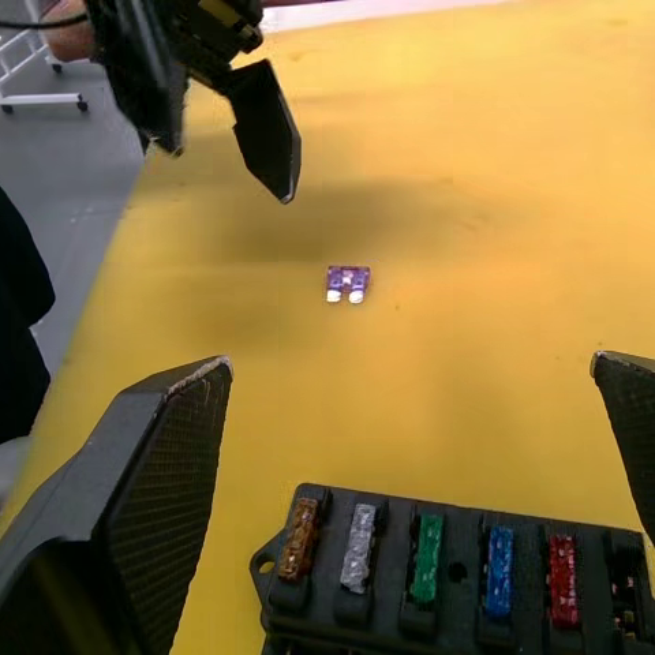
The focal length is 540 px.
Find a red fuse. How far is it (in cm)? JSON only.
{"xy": [561, 545], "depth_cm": 12.5}
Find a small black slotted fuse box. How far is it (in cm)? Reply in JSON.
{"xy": [373, 573], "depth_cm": 12.3}
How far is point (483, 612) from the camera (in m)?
0.12
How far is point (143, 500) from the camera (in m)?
0.07
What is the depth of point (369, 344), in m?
0.22
